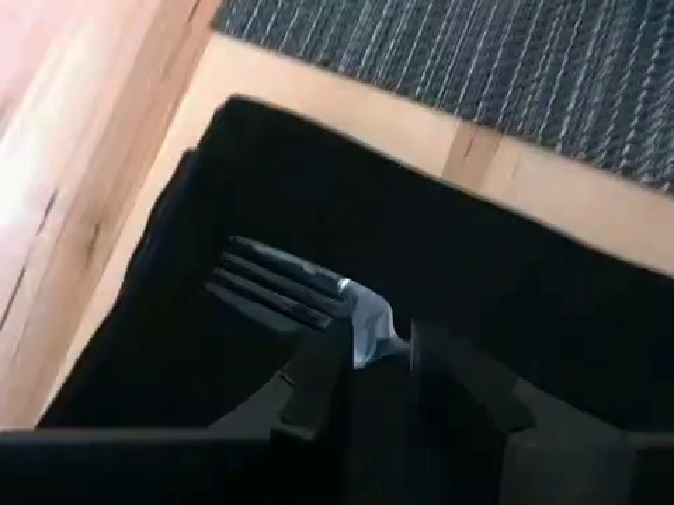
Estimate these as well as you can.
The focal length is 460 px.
1. The spot at pixel [117, 227] is how far from the camera (cm)?
The camera is separated from the spot at pixel [117, 227] by 15.5 centimeters.
2. Judging from the image, how far is the spot at pixel [437, 77] from the spot at pixel [624, 83] (cm)?
The vector from the spot at pixel [437, 77] to the spot at pixel [624, 83] has a length of 6.6 centimeters.
3. Based on this photo, what's the distance between the spot at pixel [253, 108] and the spot at pixel [87, 142] (cm)?
The actual distance between the spot at pixel [253, 108] and the spot at pixel [87, 142] is close to 6.1 centimeters.
4. How far does the spot at pixel [87, 142] lie from the point of view of this shot (cm)?
From the viewpoint of this photo, the spot at pixel [87, 142] is 16.1 centimeters away.
